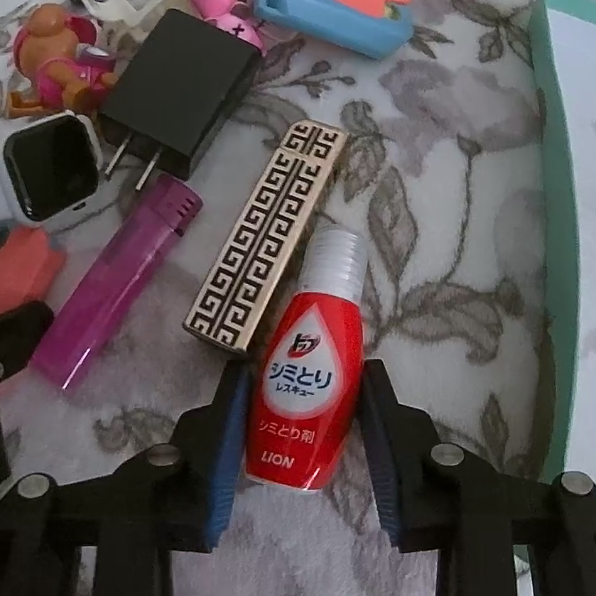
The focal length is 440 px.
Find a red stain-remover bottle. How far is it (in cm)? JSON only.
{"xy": [305, 397], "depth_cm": 10.5}
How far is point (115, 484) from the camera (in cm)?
6.8
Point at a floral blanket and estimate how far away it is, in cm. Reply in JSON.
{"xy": [305, 592], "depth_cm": 10.1}
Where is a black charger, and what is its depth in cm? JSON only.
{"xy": [190, 73], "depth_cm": 13.7}
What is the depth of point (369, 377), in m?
0.110
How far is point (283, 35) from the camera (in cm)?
18.3
